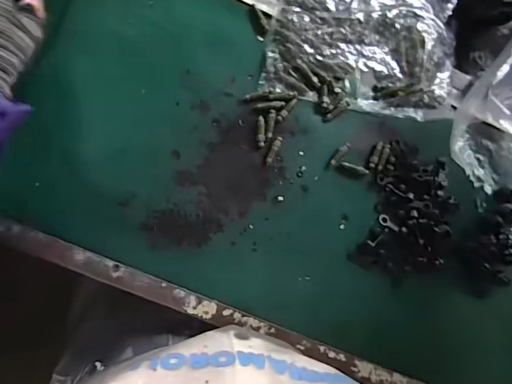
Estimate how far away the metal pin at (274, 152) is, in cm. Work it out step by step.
Opposite edges: (280, 136), (266, 166)
Real size ≈ 3.1 cm
Size in the image = √((280 − 266)² + (166 − 136)²) = 33 px
Focal length ≈ 390 px
Depth = focal length × real size ÷ size in the image = 390 × 3.1 ÷ 33 = 36.6 cm
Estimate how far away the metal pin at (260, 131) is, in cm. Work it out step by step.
Opposite edges: (260, 114), (260, 148)
Real size ≈ 3.2 cm
Size in the image = 148 − 114 = 34 px
Depth = focal length × real size ÷ size in the image = 390 × 3.2 ÷ 34 = 36.7 cm
